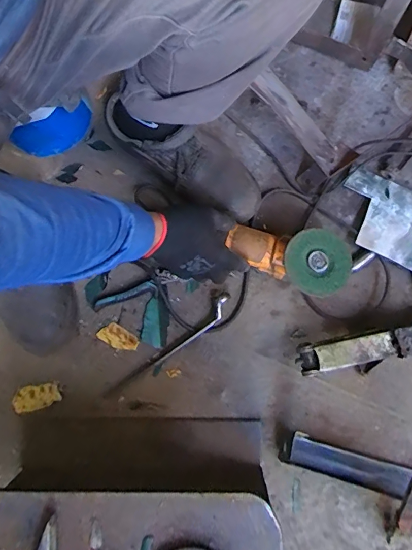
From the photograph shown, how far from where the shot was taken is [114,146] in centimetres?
72.3

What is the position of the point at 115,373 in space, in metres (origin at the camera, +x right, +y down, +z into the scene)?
(-0.139, 0.140, 0.689)

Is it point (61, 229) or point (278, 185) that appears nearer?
point (61, 229)

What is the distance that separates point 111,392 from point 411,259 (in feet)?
1.710

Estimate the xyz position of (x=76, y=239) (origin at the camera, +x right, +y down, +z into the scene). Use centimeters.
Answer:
(-11.8, -3.8, 38.0)

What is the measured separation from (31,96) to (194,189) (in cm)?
29.8

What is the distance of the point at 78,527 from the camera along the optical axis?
0.435 meters

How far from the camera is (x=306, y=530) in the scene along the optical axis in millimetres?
675

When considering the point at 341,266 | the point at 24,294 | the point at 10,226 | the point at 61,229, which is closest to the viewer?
the point at 10,226

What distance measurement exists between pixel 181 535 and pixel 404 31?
77.8cm

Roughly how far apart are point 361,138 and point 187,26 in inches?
19.34

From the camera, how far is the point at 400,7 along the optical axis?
0.573m

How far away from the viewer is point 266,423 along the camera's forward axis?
26.81 inches

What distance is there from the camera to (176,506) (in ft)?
1.434

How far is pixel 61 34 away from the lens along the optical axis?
341mm

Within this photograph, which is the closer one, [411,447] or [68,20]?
[68,20]

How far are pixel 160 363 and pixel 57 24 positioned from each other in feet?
1.663

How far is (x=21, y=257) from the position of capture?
0.337 meters

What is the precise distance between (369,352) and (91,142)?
0.583 meters

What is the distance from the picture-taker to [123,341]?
2.290 feet

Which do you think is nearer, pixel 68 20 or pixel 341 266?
pixel 68 20

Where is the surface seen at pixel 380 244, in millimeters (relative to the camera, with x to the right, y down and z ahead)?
(293, -59, 664)

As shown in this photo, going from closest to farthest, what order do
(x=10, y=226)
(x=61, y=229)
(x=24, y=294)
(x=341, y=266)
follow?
(x=10, y=226) < (x=61, y=229) < (x=341, y=266) < (x=24, y=294)
